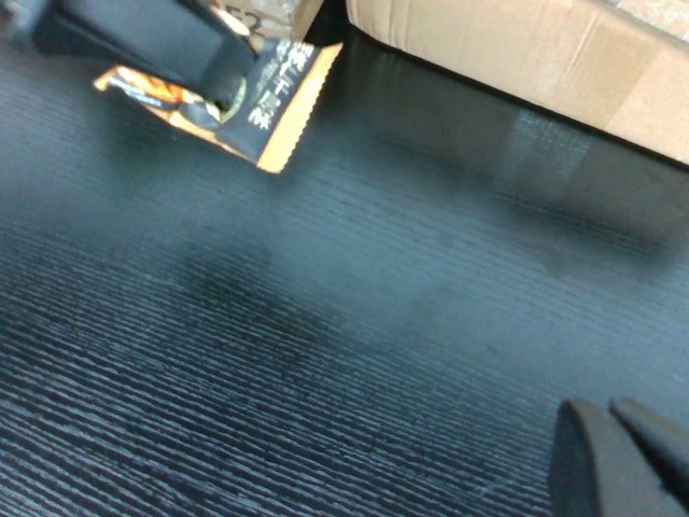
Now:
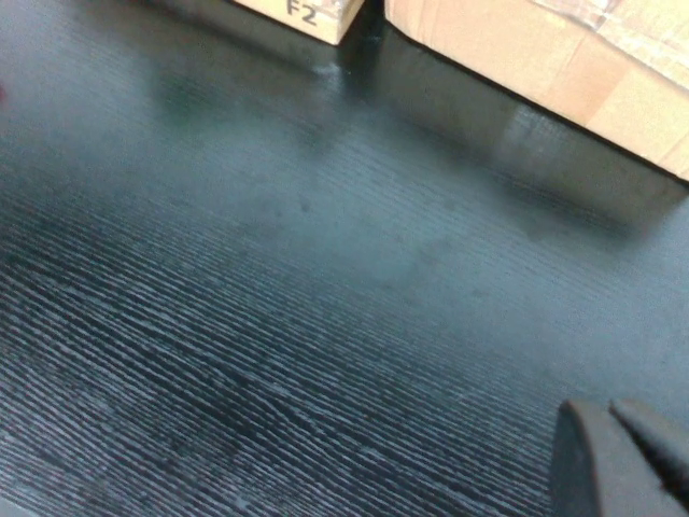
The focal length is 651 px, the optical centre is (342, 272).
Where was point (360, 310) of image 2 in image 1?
[344, 385]
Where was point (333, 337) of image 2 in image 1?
[312, 424]
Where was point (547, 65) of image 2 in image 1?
[552, 57]
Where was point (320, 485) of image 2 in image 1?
out of view
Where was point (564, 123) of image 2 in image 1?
[578, 127]
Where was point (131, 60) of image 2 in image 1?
[43, 97]
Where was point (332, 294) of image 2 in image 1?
[307, 367]
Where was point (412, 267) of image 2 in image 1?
[406, 323]
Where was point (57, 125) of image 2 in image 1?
out of view
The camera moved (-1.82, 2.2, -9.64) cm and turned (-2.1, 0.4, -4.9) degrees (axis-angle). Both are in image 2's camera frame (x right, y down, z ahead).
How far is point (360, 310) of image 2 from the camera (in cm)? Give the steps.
Same point in image 1: (344, 385)
Lens distortion: small
Corrected for the turn = (344, 385) rotated by (2.1, -0.4, 4.9) degrees = (331, 360)
Parallax in y = 360 - 310 = 50 px
Pixels from centre = 360 - 272 = 88 px
Depth = (focal length * move down - pixels from centre * move ahead) / parallax = (651 * 2.2 - 88 * (-9.64)) / 50 = (1432.2 - (-848.32)) / 50 = 2280.52 / 50 = 45.6 cm
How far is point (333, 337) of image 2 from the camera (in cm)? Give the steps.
Same point in image 1: (312, 424)
Lens distortion: small
Corrected for the turn = (312, 424) rotated by (2.1, -0.4, 4.9) degrees = (296, 396)
Parallax in y = 396 - 337 = 59 px
Pixels from centre = 396 - 272 = 124 px
Depth = (focal length * move down - pixels from centre * move ahead) / parallax = (651 * 2.2 - 124 * (-9.64)) / 59 = (1432.2 - (-1195.36)) / 59 = 2627.56 / 59 = 44.5 cm
